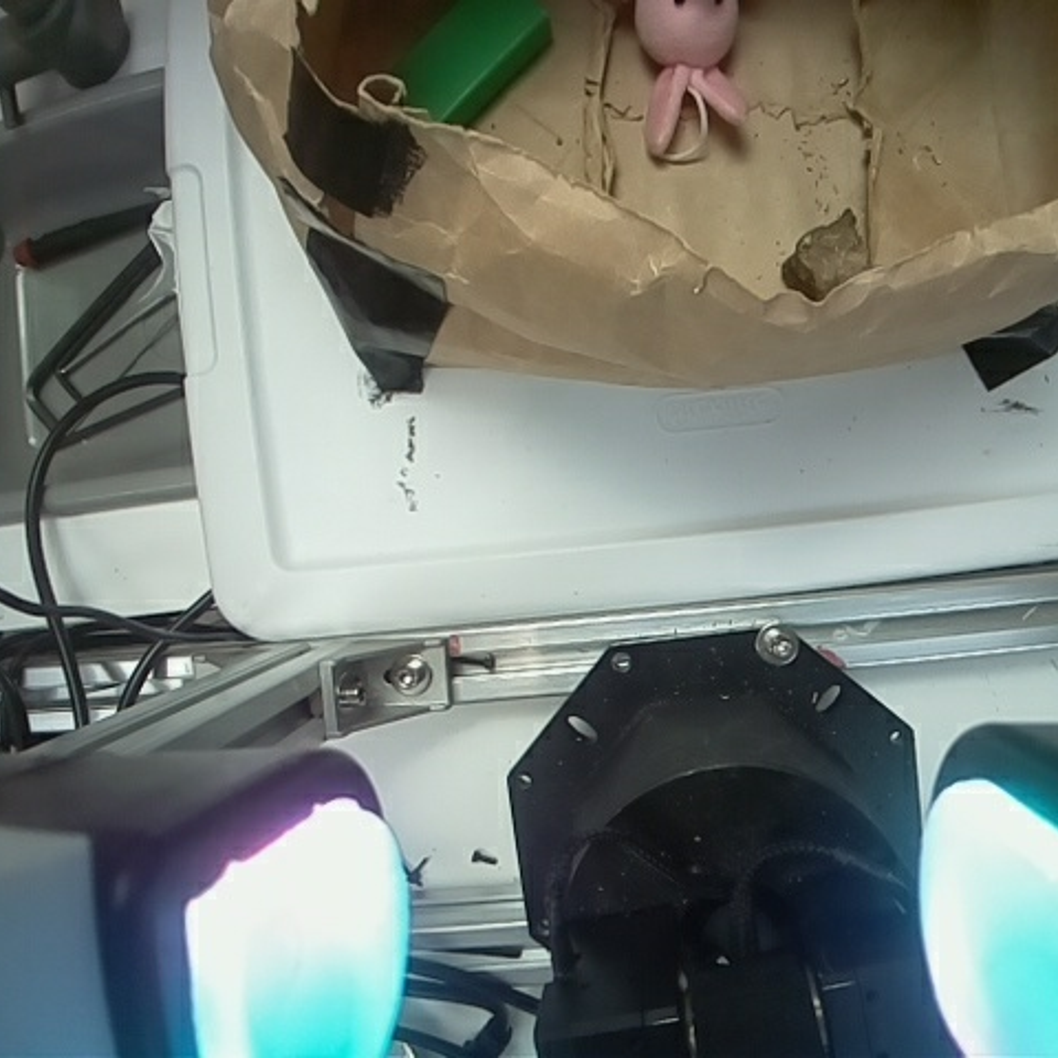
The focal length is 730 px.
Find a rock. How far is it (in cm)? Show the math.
Pixel: (832, 252)
Endpoints: (785, 284), (860, 234)
Apparent size = √((860 - 785)² + (284 - 234)²) = 90 px
Physical size ≈ 3.2 cm
Distance from the camera = focal length × physical size / apparent size = 730 × 3.2 / 90 = 26.0 cm
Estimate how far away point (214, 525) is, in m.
0.265
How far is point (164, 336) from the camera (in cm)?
29.2
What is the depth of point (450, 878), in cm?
26.4
